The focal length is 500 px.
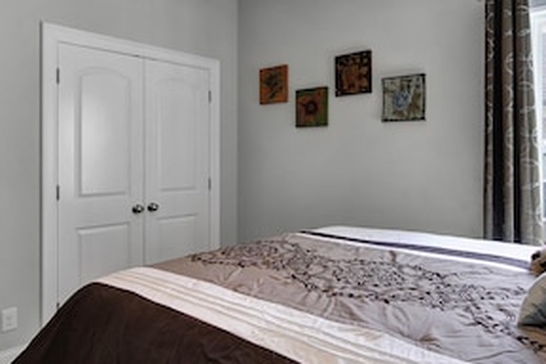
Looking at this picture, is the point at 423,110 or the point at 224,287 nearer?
the point at 224,287

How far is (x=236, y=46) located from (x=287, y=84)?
26.9 inches

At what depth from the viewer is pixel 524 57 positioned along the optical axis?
8.23 ft

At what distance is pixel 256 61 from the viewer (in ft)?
13.4

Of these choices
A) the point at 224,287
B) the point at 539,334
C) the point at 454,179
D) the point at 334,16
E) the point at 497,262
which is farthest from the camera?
the point at 334,16

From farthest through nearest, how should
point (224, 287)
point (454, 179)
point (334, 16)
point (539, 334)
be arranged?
point (334, 16)
point (454, 179)
point (224, 287)
point (539, 334)

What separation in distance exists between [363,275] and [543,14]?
1970 millimetres

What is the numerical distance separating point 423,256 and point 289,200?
2.04 metres

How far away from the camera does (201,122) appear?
3991 millimetres

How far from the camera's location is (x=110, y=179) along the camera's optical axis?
3440 mm

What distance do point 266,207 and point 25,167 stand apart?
176 centimetres

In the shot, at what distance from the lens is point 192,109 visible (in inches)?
154

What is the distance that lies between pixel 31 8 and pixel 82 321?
2.23m

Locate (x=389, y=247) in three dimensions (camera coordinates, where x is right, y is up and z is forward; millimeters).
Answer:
(516, -284, 2157)

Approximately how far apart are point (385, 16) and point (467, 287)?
2265 millimetres

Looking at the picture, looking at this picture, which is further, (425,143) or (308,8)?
(308,8)

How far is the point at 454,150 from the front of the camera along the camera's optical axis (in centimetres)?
295

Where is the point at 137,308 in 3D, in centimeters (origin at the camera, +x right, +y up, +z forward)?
(-37, -35, 143)

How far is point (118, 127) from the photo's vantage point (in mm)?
3469

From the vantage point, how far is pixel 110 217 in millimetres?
3445

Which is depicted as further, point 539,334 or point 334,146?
point 334,146

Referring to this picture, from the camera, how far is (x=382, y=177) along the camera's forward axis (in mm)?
3318

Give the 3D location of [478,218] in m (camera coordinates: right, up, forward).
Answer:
(1.21, -0.21, 2.85)
